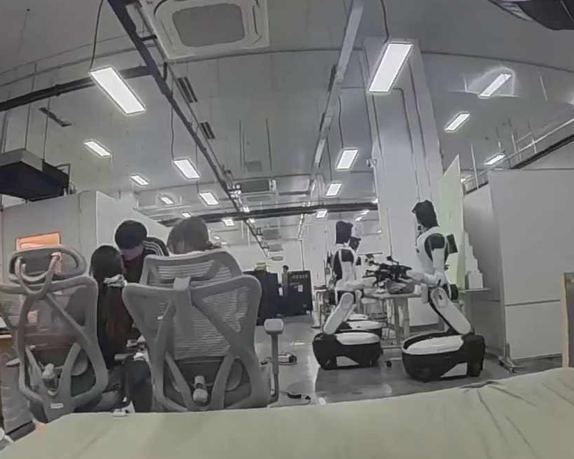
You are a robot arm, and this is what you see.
Guess how far point (49, 78) is from the lens. Answer in metres. Just the number.
5.84
Let me know the depth of point (439, 366). Answer in metres. Just the number.
2.93
what is distance of point (539, 457) to the camera
Answer in metres. Just the number.
0.63
Point (494, 370) is how far from point (262, 129)? Answer in metres. Just the number.
7.17
How far from point (223, 1) is point (226, 426)? Answer in metres. Just the number.
3.17
Can you tell how far point (223, 1) is from the camera? Answer in metres. Just the number.
2.98
For point (226, 426) and point (262, 129), whose distance to the camera is larger?
point (262, 129)
